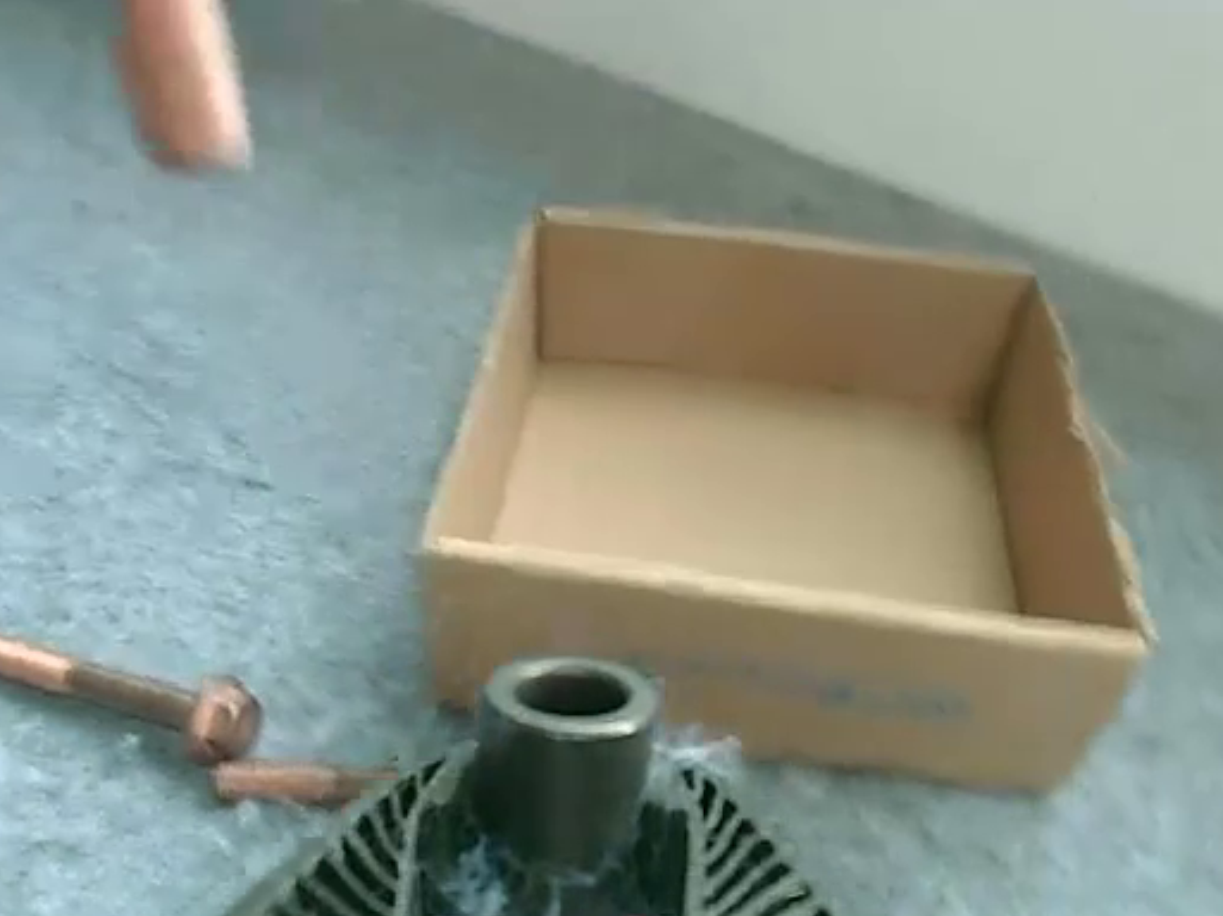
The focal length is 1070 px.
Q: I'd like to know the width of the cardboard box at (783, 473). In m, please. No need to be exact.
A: Approx. 0.16 m.
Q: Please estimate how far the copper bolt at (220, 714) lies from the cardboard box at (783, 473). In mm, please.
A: Approx. 177 mm.
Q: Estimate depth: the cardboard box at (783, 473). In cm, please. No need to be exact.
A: Approx. 33 cm.
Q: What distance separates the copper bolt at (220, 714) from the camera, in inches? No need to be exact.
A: Approx. 10 in.
